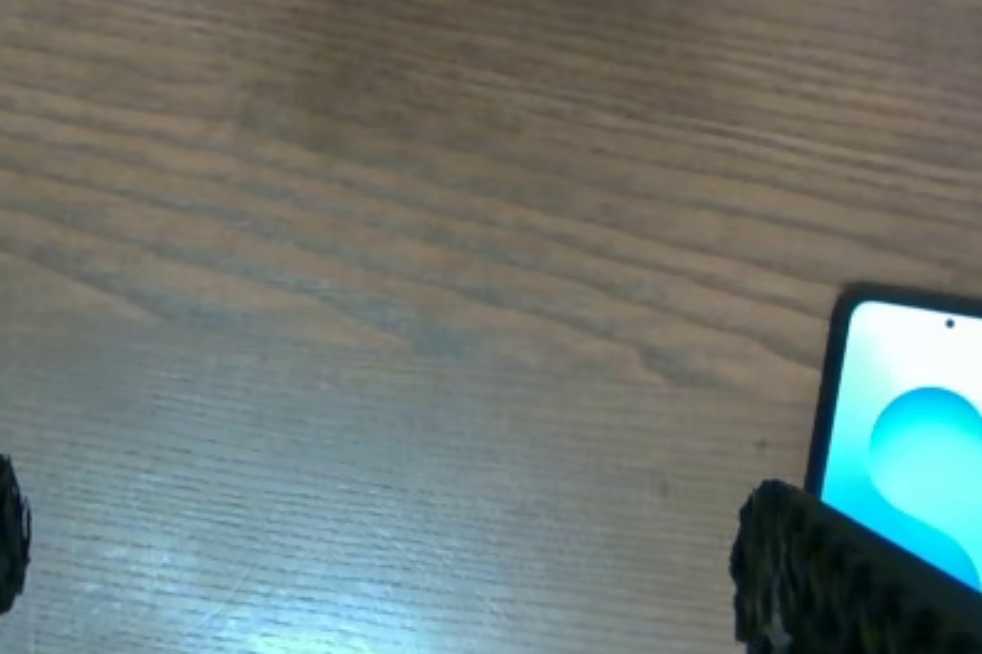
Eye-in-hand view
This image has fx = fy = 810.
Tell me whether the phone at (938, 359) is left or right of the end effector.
right
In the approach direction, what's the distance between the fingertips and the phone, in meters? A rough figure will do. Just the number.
0.16
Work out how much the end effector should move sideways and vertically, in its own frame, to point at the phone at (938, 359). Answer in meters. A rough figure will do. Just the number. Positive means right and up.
0.19, -0.08
